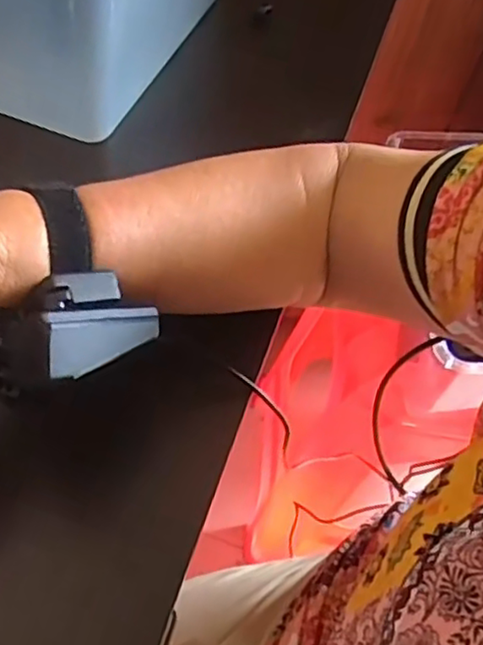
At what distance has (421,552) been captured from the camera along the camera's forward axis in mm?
260

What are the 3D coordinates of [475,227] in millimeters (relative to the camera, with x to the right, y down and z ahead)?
(90, -38, 267)

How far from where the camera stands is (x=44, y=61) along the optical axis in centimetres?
40.8

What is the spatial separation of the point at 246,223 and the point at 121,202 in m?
0.06

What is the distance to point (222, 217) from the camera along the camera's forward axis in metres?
0.31

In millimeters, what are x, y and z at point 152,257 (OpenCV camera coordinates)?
(-42, -30, 292)

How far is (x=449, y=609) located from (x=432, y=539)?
2.8cm

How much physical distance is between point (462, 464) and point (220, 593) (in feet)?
0.94

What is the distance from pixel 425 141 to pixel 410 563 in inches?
22.12

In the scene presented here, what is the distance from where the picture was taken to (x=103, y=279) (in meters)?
0.27

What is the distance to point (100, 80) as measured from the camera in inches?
16.33

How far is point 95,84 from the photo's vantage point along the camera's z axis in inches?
16.39

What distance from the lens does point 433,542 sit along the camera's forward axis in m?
0.26

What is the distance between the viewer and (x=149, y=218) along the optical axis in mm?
291

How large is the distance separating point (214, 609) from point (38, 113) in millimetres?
392

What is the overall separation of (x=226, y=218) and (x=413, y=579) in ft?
0.56

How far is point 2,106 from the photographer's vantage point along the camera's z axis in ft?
1.51

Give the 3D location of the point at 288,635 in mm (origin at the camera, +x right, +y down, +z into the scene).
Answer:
(26, 186, 392)
